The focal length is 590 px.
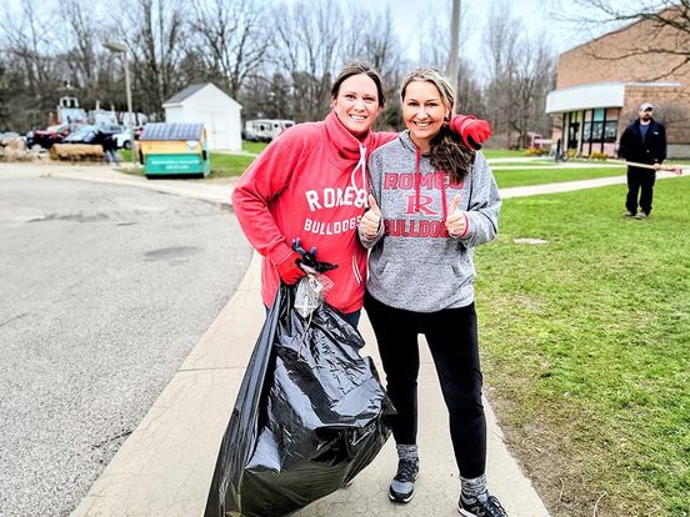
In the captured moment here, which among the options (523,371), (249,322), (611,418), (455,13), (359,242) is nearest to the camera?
(359,242)

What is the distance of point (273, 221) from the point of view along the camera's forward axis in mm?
2271

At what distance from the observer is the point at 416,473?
100 inches

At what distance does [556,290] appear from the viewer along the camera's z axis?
5.36 meters

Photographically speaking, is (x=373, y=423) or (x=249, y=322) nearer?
(x=373, y=423)

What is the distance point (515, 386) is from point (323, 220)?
6.02 feet

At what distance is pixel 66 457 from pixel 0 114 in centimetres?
7040

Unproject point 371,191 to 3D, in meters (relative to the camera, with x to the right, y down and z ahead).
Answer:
(0.11, -0.26, 2.29)

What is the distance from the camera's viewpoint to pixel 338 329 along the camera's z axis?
7.06 ft

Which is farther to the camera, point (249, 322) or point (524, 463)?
point (249, 322)

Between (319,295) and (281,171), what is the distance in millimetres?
491

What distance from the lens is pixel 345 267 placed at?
7.60 feet

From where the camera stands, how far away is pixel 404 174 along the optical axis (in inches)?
87.3

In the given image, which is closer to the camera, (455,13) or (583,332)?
(583,332)

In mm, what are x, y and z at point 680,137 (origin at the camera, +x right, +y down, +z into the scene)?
(17646, -6349, 29811)

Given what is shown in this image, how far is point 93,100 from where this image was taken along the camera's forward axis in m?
61.8

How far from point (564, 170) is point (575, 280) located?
627 inches

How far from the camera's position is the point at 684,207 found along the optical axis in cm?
1025

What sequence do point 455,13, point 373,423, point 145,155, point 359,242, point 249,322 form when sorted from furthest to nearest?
point 145,155, point 455,13, point 249,322, point 359,242, point 373,423

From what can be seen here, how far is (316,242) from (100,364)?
8.27ft

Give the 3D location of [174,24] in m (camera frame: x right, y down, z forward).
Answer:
(-15.69, -21.67, 55.69)

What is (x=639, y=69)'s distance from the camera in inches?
1328

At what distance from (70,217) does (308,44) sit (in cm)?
5840
